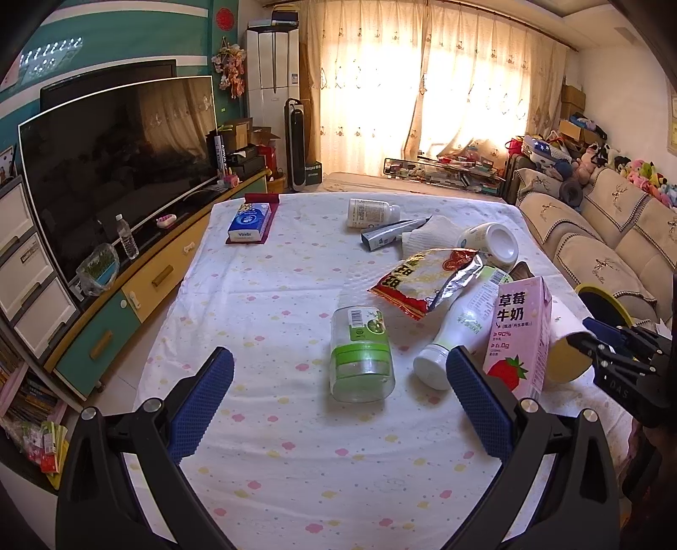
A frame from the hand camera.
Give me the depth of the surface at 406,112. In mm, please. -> Approximately 2269 mm.
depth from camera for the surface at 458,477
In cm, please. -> The surface at 458,477 sits about 14.3 cm away.
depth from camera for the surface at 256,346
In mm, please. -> Its depth is about 249 mm.
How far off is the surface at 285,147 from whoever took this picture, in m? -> I'd estimate 2.224 m.
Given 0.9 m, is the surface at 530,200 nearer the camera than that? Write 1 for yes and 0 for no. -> 0
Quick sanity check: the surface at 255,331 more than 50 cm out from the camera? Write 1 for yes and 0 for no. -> 0
